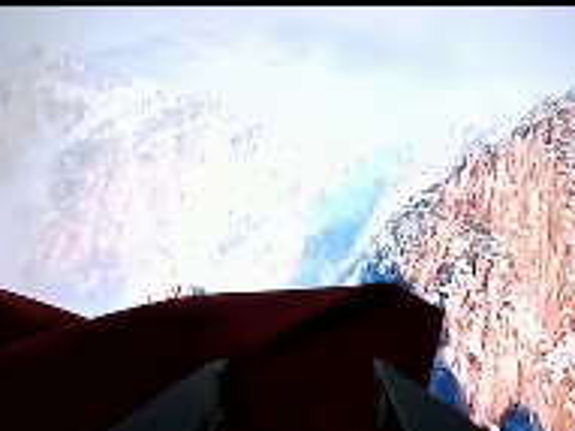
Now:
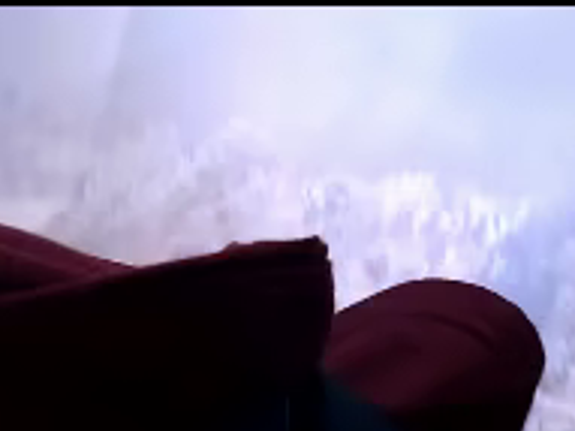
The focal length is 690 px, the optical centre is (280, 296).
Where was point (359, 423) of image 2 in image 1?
on the gripper
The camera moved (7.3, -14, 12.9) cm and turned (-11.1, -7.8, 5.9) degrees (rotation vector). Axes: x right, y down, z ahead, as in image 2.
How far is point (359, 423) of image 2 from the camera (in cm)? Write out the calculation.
In image 1: it moves with the camera, so can't triangulate
Depth ≈ 12.7 cm
